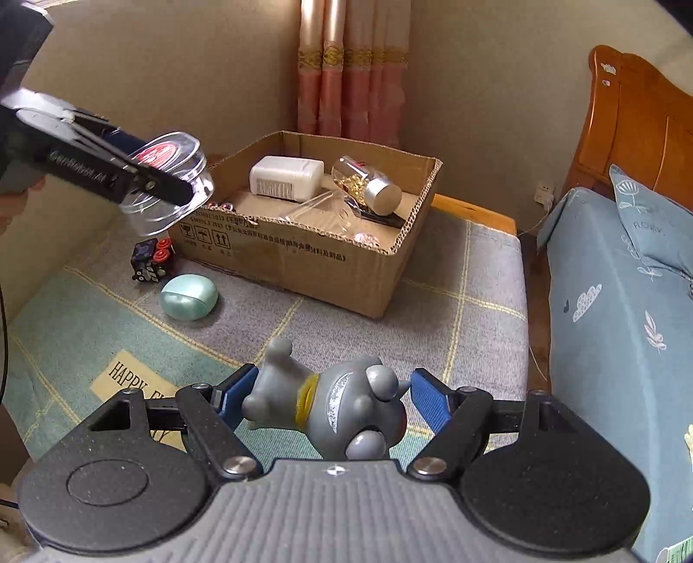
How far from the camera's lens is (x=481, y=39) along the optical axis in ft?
2.743

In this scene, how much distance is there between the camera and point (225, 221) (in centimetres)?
27.1

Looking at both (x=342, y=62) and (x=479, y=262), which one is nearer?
(x=479, y=262)

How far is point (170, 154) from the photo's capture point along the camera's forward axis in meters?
0.188

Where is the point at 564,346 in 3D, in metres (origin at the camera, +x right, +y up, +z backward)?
(0.603, -0.128, -0.687)

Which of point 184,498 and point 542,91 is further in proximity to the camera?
point 542,91

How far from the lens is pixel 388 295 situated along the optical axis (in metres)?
0.268

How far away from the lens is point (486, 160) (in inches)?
46.35

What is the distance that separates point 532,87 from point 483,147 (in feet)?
1.177

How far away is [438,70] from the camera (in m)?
1.003

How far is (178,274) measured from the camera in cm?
32.0

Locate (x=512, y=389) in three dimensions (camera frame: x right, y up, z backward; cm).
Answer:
(15.0, -7.8, -23.6)

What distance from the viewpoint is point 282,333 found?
27.3 cm

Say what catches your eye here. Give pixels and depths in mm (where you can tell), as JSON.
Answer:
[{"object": "white bottle", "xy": [285, 176], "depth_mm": 371}, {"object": "mint green case", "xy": [189, 296], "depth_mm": 271}, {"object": "checked mat", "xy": [390, 328], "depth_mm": 280}, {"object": "yellow collar", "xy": [306, 402], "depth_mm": 115}, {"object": "blue sheet", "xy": [614, 311]}, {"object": "silver cap", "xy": [368, 187], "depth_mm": 333}]

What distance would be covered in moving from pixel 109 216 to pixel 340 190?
1.152 feet

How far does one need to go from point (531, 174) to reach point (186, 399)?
4.798ft

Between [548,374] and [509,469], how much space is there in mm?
886

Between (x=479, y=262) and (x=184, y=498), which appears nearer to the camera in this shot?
(x=184, y=498)
